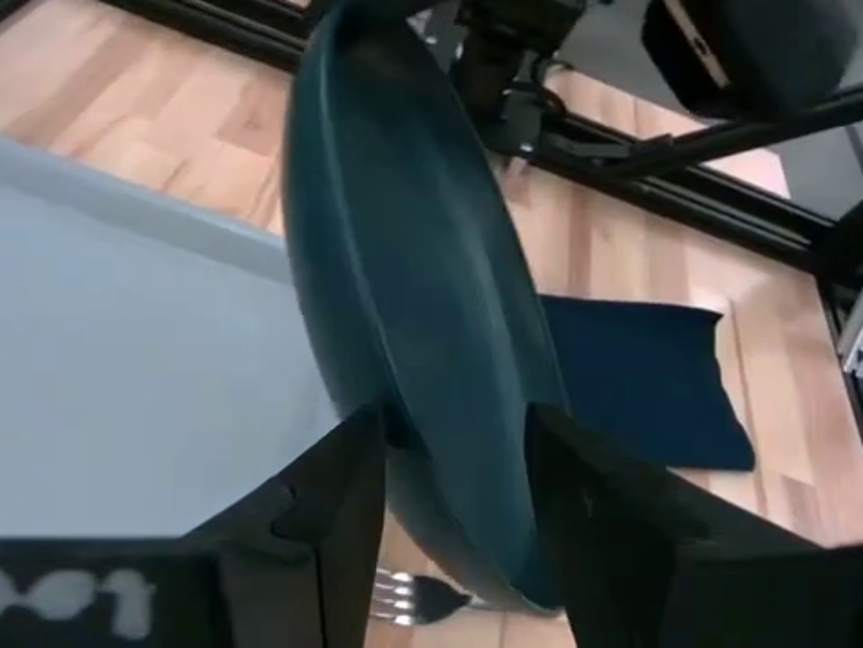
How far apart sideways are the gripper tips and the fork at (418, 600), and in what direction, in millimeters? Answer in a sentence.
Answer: It comes to 6 millimeters to the left.
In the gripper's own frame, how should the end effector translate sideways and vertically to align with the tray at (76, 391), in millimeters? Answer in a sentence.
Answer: It's 183 millimeters to the left and 78 millimeters down in the gripper's frame.
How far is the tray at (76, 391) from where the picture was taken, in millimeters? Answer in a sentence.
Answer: The tray at (76, 391) sits about 301 millimeters away.
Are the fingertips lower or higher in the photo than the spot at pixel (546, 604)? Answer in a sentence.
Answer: The fingertips are higher in the photo.
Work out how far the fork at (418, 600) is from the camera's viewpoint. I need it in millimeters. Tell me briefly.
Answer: About 293 millimeters.
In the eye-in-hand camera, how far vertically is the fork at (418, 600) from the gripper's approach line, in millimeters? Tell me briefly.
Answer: 173 millimeters down in the wrist view.
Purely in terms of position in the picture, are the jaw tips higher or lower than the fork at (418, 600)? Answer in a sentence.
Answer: The jaw tips are higher in the picture.
